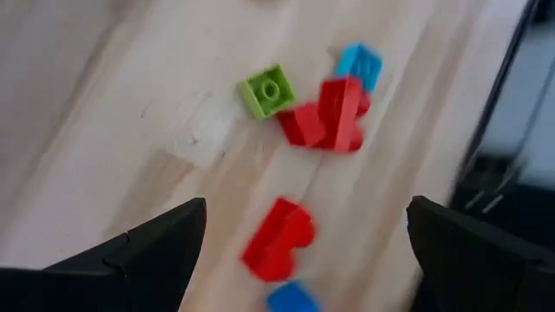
If tape were laid horizontally from the left edge of the picture, which would it reach only using more tape, the blue block at <359, 64> or the small green block at <266, 91>?
the blue block
If a scanner moves across this frame left to right, which of the blue block at <359, 64> or the small green block at <266, 91> gets scanned earlier?
the small green block
Rejecting the object shown lower in the frame, which of the small green block at <266, 91> or the red block at <286, 232> would be chosen?
the small green block
